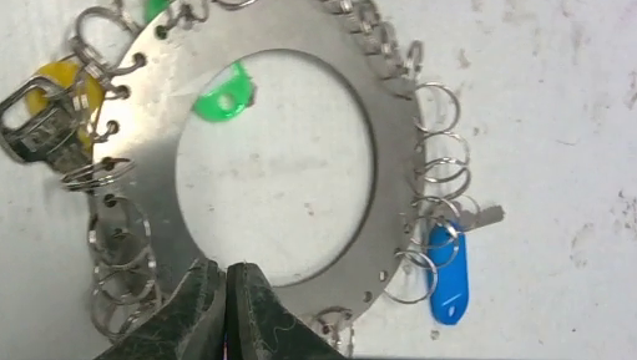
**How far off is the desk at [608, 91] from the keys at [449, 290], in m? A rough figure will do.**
0.15m.

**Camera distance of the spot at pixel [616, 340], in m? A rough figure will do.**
0.34m.

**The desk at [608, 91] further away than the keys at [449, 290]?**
Yep.

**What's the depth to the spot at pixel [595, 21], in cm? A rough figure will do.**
31cm.

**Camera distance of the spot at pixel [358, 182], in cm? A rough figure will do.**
22cm.

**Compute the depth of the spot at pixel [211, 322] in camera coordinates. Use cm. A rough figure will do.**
10cm.

